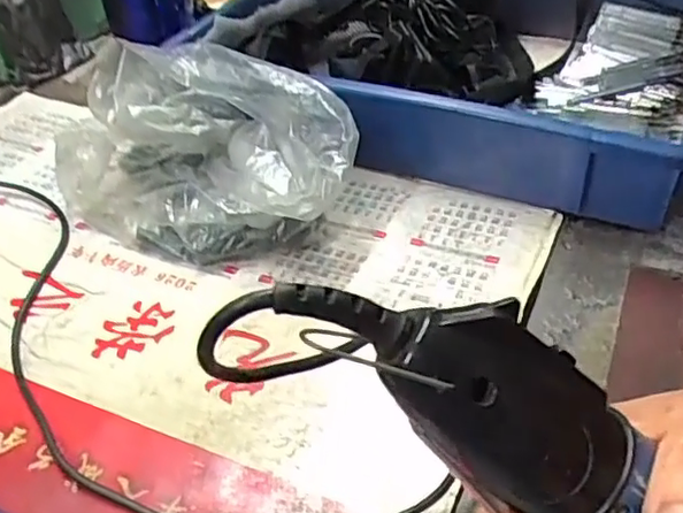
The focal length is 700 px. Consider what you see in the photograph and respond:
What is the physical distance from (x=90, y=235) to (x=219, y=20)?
0.235 meters

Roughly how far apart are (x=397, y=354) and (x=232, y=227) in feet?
1.000

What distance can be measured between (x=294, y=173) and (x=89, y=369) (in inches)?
6.98

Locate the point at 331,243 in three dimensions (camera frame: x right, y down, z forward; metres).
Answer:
(-0.007, -0.009, 0.494)

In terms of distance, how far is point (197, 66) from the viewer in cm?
51.6

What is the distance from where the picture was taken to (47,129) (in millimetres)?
628

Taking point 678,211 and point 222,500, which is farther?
point 678,211

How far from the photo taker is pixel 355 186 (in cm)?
54.3

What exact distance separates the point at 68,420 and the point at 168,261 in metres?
0.133

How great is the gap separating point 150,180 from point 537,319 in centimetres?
29.1

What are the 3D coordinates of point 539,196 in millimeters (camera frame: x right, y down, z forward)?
(140, -43, 497)

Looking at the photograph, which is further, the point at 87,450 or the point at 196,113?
the point at 196,113

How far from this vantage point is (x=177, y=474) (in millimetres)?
363

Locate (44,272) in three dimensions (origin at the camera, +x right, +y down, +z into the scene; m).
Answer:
(-0.207, 0.011, 0.488)

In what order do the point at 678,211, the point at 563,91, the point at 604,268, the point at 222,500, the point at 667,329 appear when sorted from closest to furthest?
the point at 222,500 → the point at 667,329 → the point at 604,268 → the point at 678,211 → the point at 563,91

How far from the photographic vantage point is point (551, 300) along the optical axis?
0.439 meters

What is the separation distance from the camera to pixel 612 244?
47.9 centimetres

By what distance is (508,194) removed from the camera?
1.674ft

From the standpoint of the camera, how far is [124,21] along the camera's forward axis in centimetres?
67.7

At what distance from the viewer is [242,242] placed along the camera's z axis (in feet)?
1.564

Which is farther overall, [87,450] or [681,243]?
[681,243]

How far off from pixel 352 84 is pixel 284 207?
0.389 feet

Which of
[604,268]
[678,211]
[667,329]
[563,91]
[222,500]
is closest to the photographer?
[222,500]
